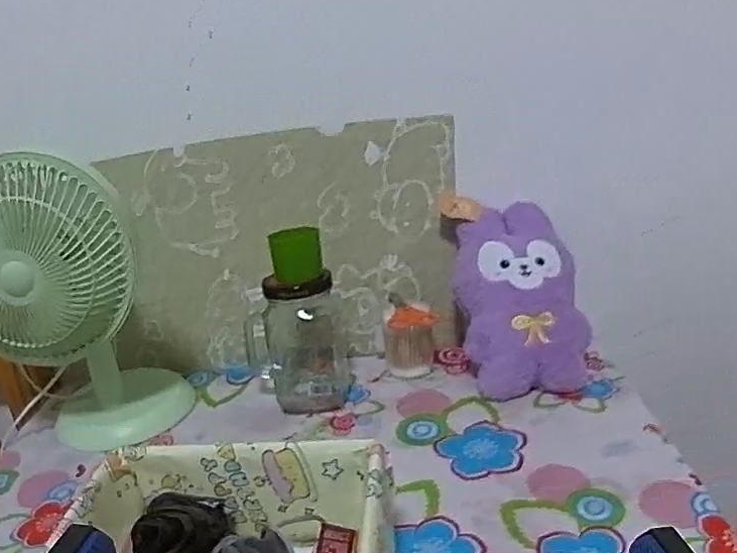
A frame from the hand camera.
Side to side, the width of the purple plush bunny @ (x=528, y=335) is about 11.8 centimetres.
Looking through the camera, the purple plush bunny @ (x=528, y=335) is about 61.1 centimetres away.
From where the picture was taken, the green desk fan @ (x=30, y=235) is about 47.7 centimetres away.
